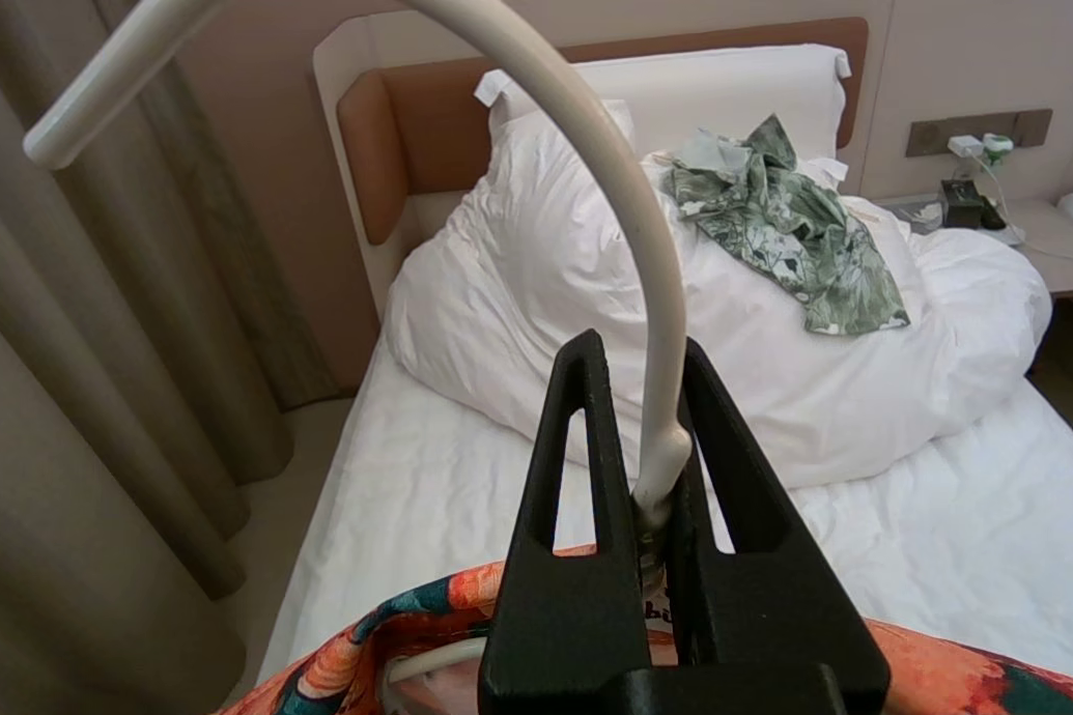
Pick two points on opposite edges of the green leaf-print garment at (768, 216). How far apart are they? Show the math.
Actual size ≈ 39.8 cm
Edge pixels: (705, 138), (864, 334)
Size in pixels = √((864 - 705)² + (334 - 138)²) = 252 px
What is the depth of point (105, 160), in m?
1.45
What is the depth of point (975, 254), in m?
1.25
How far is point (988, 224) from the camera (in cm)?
169.8
